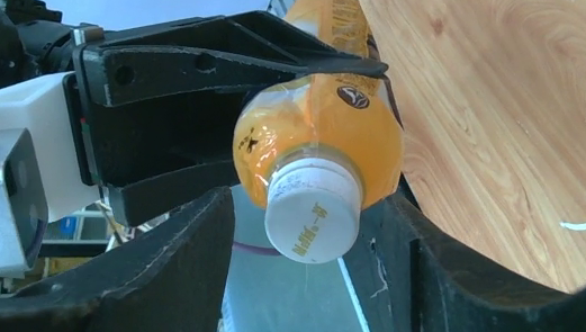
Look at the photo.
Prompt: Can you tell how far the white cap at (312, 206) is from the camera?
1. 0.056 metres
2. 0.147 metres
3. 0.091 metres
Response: 2

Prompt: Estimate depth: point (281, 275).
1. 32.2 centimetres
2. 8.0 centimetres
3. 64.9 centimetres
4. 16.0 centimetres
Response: 3

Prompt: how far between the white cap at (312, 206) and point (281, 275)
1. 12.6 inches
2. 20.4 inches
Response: 2

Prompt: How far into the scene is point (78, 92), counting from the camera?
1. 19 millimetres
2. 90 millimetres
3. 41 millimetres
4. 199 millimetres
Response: 4

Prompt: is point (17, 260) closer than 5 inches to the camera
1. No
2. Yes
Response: 1

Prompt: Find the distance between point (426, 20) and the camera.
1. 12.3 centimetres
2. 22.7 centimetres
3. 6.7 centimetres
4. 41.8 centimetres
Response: 4

